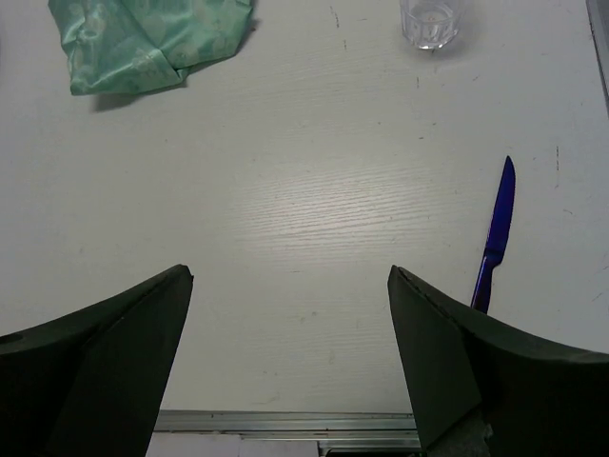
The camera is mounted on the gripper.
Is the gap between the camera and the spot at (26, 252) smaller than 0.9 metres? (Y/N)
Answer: Y.
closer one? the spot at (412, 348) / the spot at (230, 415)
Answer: The spot at (412, 348) is closer.
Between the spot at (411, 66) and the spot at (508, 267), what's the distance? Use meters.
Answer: 0.254 metres or so.
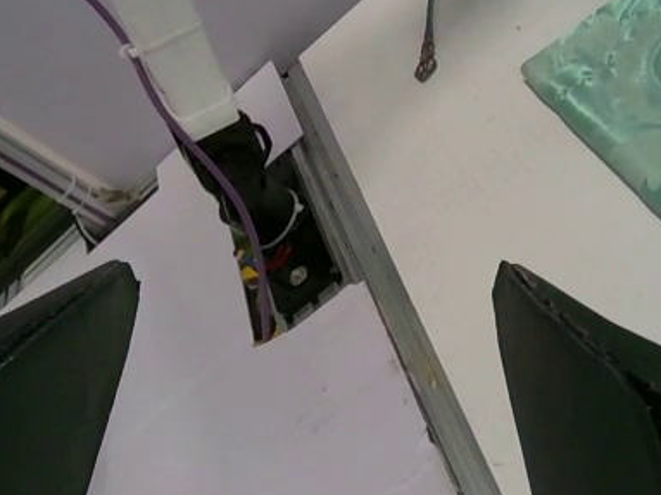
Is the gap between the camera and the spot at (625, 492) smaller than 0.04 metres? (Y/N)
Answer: N.
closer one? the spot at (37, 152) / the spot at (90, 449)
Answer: The spot at (90, 449) is closer.
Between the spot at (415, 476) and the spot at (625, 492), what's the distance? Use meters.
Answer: 0.395 metres or so.
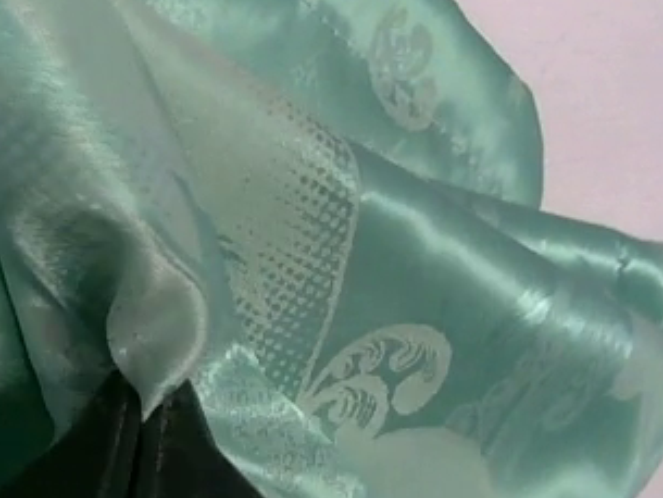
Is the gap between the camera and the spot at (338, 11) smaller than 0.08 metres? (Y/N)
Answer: N.
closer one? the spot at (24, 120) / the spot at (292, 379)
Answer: The spot at (24, 120) is closer.
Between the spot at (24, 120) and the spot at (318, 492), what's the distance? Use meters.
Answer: 0.090 metres or so.
